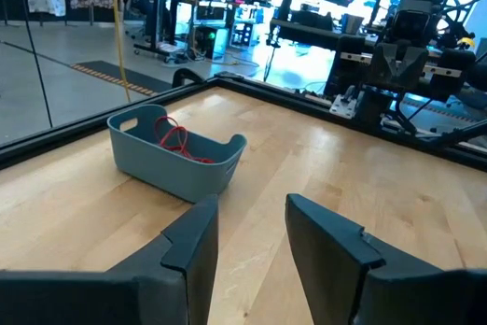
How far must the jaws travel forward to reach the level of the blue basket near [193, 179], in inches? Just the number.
7.6
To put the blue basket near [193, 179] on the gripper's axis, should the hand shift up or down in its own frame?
down
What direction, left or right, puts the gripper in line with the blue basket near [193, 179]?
left
